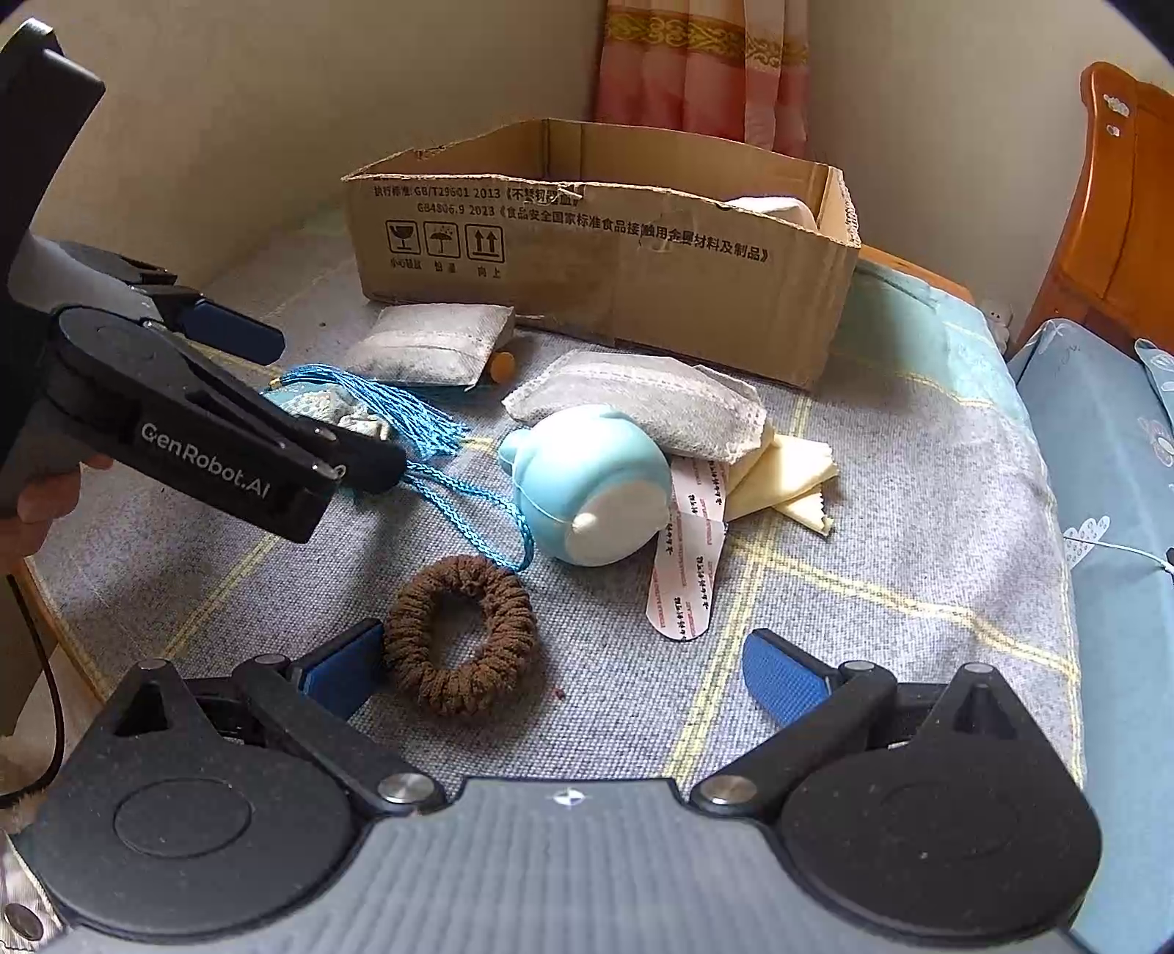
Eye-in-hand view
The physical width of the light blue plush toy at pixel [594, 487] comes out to 4.3 cm.
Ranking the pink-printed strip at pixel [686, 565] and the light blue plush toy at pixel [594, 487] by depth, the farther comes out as the pink-printed strip.
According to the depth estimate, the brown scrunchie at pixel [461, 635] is 15.6 cm from the camera.
